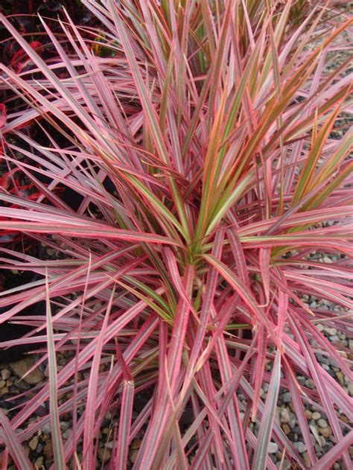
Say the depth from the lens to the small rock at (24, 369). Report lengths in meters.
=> About 1.00 meters.
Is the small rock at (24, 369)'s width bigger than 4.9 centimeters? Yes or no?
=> No.
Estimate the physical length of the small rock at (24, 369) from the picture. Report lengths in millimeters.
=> About 50 millimeters.
